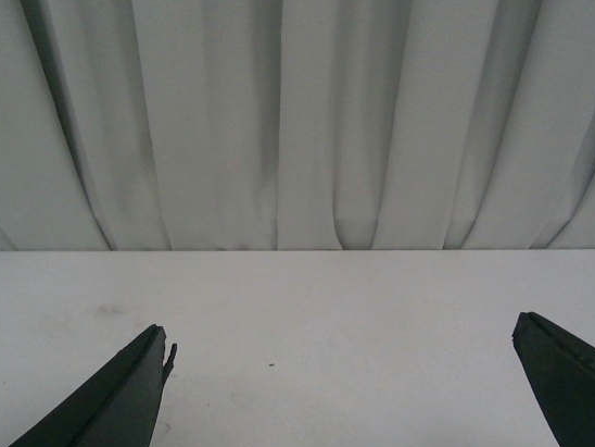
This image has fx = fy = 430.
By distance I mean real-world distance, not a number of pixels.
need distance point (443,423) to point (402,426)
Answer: 0.035 metres
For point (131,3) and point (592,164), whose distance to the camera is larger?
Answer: Point (592,164)
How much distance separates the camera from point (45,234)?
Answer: 0.571 metres
